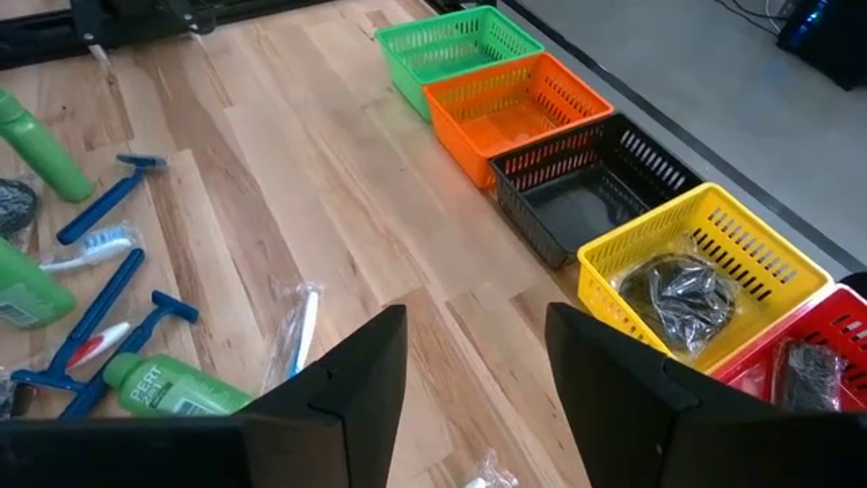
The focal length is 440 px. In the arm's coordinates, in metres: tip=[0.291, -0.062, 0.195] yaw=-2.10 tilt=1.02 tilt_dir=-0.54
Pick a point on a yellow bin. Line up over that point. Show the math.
Yellow bin: at (751, 252)
Where the gripper would land: (456, 477)
Offset right in the image: about 0.239 m
Offset up in the image: about 0.155 m
Image right, in the arm's axes = (cos(yaw), sin(yaw)) = (cos(-2.10), sin(-2.10)) = (-0.505, -0.863)
Image up, in the arm's axes = (-sin(yaw), cos(yaw)) = (0.863, -0.505)
Move = offset right * image right + offset up * image up = 0.239 * (-0.505, -0.863) + 0.155 * (0.863, -0.505) = (0.013, -0.285) m
Goal = tip + move = (0.291, -0.062) + (0.013, -0.285) = (0.304, -0.347) m
Distance to move = sqrt(0.013^2 + (-0.285)^2) = 0.285 m
Lined up before the move (within 0.02 m)? 0.285 >= 0.02, so no
